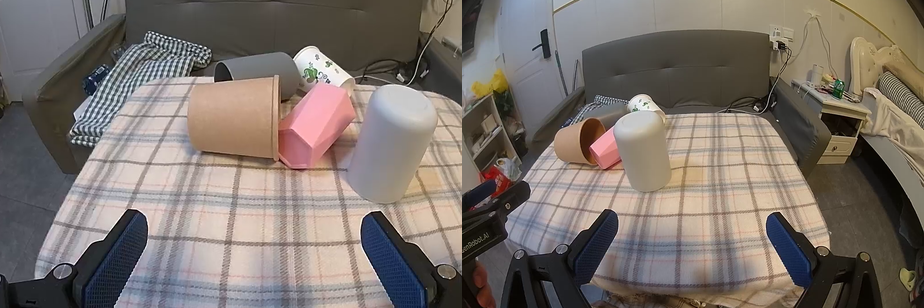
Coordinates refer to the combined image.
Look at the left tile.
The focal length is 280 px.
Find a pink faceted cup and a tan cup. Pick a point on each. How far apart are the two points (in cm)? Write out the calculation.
Pink faceted cup: at (316, 125), depth: about 27.5 cm
Tan cup: at (235, 123), depth: about 26.1 cm
Offset across the image: about 8.0 cm
Depth offset = 27.5 - 26.1 = 1.4 cm
Straight-line distance = sqrt(offset across the image^2 + depth offset^2) = sqrt(8.0^2 + 1.4^2) = 8.1 cm
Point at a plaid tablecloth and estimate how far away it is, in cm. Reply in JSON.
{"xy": [263, 234], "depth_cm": 22.9}
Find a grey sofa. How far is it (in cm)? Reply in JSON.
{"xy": [263, 6], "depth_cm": 91.5}
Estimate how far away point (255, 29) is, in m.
0.953
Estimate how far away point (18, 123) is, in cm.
120.9
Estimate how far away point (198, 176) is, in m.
0.281
